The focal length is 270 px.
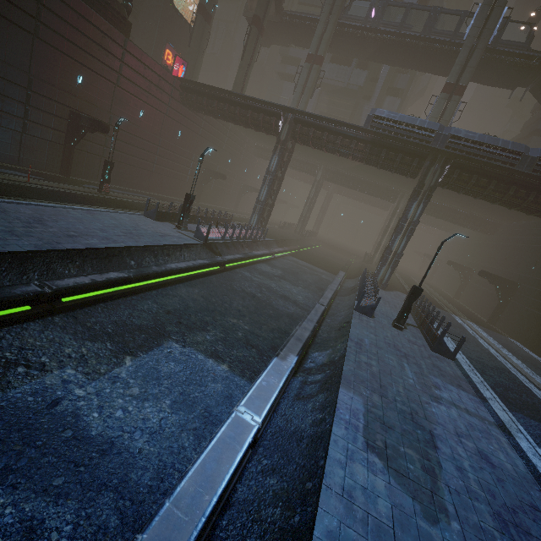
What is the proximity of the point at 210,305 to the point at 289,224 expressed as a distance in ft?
133

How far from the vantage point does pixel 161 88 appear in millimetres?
26672

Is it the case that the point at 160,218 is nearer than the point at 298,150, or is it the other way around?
the point at 160,218

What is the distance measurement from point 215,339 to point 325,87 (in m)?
49.9

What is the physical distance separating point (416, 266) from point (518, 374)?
2656 inches

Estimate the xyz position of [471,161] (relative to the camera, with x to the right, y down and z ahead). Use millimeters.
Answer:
(15482, -8442, 20859)

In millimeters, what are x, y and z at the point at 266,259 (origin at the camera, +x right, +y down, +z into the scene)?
(-338, -939, 24031)

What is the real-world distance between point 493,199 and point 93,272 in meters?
27.8

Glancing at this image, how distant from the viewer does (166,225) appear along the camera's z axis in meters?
18.2

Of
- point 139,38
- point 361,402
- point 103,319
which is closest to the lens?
point 361,402

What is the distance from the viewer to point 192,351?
27.5 feet

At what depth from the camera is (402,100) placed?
4931 cm

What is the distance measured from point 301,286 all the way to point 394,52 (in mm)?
34534

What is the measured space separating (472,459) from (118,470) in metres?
7.75

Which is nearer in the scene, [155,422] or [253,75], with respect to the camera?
[155,422]

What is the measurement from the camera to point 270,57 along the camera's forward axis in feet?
194

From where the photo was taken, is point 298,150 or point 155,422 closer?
point 155,422

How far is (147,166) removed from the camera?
2892 cm

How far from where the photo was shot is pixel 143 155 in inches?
1100

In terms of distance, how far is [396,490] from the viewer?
4.91m

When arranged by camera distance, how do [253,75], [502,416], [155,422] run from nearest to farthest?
[155,422] → [502,416] → [253,75]

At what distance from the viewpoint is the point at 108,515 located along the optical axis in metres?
4.03

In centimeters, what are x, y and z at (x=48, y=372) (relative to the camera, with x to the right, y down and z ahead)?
(-485, 223, 591)
